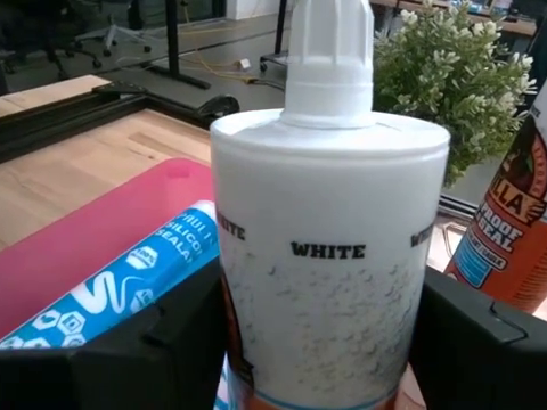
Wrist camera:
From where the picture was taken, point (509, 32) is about 242.3 centimetres away.
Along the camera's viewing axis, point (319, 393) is 7.5 centimetres out.
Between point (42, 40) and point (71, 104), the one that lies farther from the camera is point (42, 40).
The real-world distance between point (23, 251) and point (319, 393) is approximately 25.3 centimetres.
